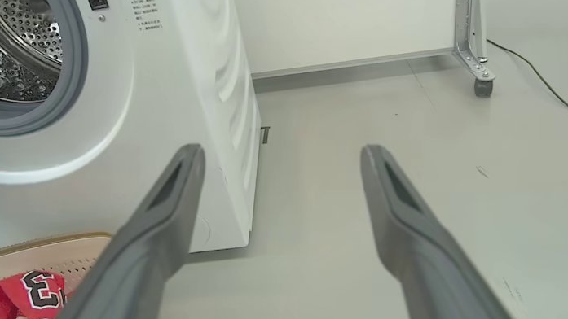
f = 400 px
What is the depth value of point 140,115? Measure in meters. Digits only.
0.556

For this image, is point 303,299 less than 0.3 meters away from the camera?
nope

